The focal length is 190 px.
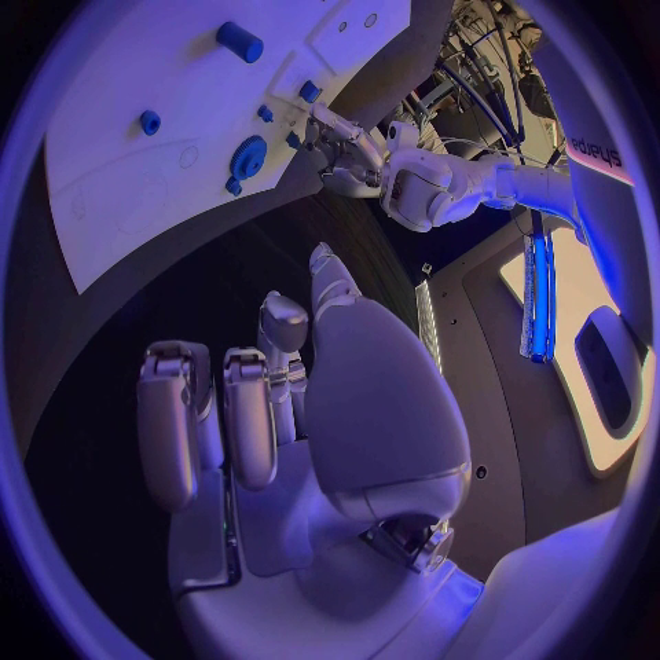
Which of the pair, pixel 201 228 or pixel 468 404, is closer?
pixel 201 228

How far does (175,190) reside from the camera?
0.147 meters

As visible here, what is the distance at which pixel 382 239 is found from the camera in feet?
7.441

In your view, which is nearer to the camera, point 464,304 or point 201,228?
point 201,228

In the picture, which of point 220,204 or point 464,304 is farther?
point 464,304

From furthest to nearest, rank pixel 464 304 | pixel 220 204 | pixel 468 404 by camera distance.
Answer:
1. pixel 464 304
2. pixel 468 404
3. pixel 220 204

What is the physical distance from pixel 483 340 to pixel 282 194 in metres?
1.922

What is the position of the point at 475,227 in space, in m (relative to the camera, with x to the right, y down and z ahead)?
(2.155, -1.175, 2.000)

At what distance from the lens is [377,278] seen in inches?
73.99

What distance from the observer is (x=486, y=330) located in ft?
4.645

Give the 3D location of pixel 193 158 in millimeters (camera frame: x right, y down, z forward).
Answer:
(-144, -149, 138)

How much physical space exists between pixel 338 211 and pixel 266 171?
5.323ft

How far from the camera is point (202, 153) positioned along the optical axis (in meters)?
0.144

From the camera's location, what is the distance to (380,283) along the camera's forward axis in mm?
1896

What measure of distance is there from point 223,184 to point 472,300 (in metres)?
2.365

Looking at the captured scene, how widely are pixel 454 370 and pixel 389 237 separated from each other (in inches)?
65.19

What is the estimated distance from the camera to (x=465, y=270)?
202.5 centimetres

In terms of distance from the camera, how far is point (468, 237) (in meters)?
2.091

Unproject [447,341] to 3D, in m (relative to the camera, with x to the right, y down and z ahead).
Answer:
(1.288, 0.103, 1.703)

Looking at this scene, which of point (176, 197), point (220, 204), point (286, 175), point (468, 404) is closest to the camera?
point (176, 197)

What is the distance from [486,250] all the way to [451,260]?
1.736 ft

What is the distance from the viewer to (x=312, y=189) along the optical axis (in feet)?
2.106

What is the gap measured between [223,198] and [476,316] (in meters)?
2.204
